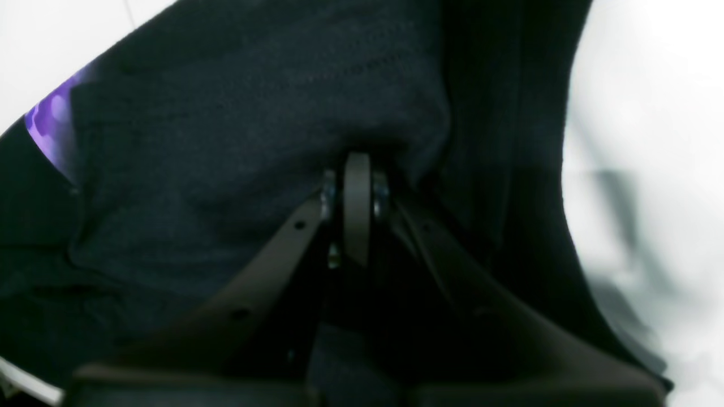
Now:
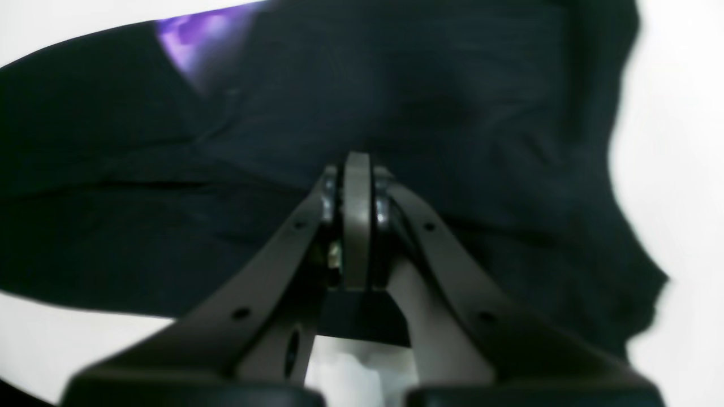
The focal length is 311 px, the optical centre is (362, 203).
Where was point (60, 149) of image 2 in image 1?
out of view
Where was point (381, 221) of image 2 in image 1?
moved
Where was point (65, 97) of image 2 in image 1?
out of view
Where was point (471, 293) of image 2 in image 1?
on the gripper
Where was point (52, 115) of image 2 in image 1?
out of view
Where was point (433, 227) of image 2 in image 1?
on the gripper
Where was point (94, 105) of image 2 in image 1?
out of view
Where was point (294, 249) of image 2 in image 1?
on the gripper
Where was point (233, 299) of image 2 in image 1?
on the gripper
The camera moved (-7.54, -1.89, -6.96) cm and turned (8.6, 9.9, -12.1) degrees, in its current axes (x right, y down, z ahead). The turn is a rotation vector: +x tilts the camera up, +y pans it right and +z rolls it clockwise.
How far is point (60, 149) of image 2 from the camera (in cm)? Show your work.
Same point in image 1: out of view, so can't triangulate
Depth by eye ≈ 19.3 cm
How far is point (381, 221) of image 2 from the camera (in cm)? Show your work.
Same point in image 1: it moved, so can't triangulate
Depth by eye ≈ 9.3 cm
